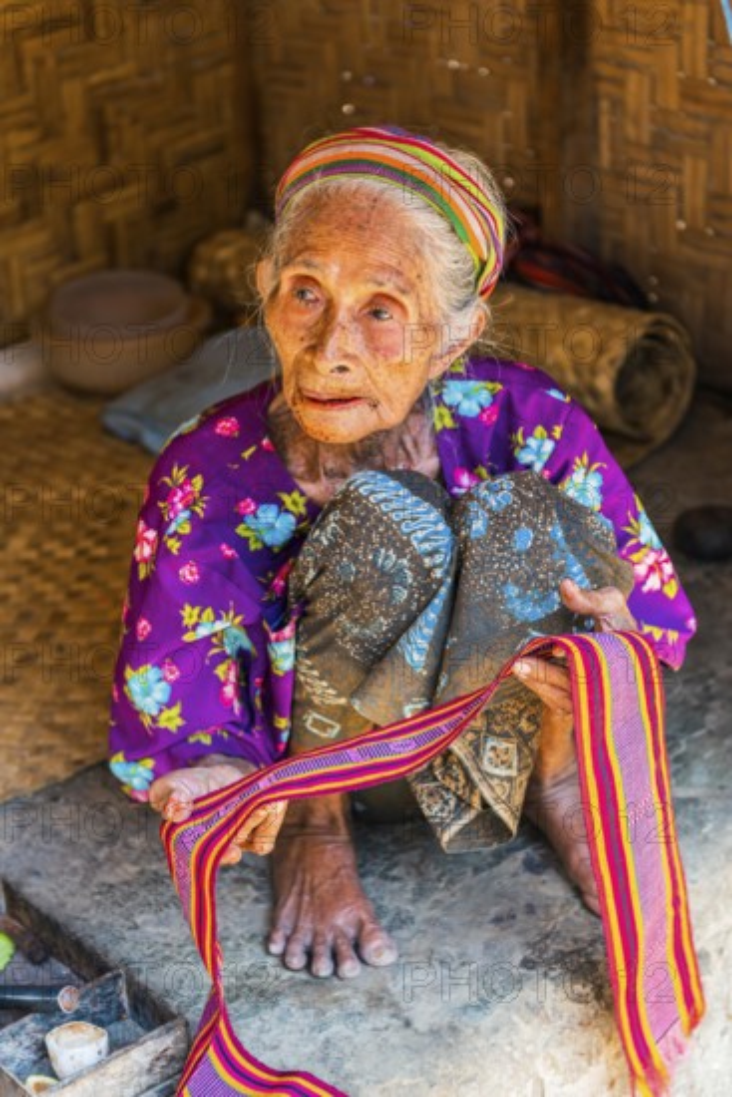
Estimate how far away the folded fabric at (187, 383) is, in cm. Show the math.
Edges: (118, 437), (267, 338)
True span ≈ 37.0 cm
Span in pixels = √((267 - 118)² + (437 - 338)²) = 179 px
Focal length ≈ 1850 px
Distance from the camera = focal length · true span / span in pixels = 1850 · 37.0 / 179 = 382.4 cm
